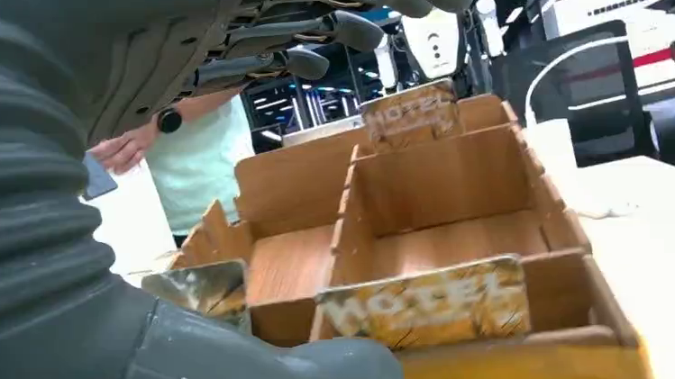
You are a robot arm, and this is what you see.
| the gold-patterned card at (412, 117) end-to-end length | 2.0in |
| lens-to-gold-patterned card at (412, 117) distance | 8.6in |
